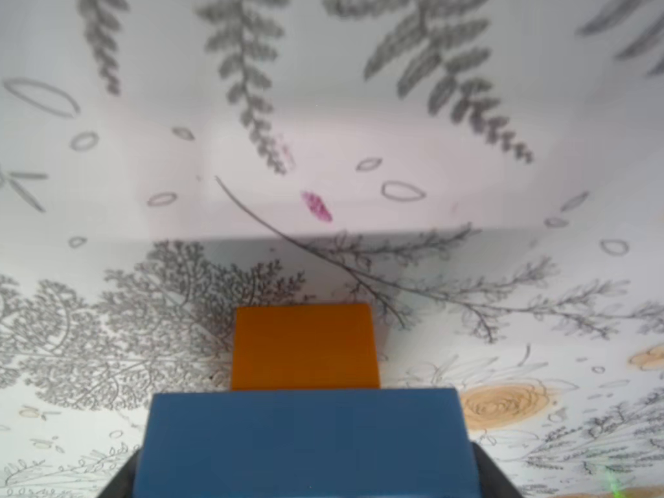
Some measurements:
Query: Could you estimate how far the blue studded plastic brick at (304,447) is from the fingertips of the gripper? Give it in centimeters. Leave out the unit.
Result: 2
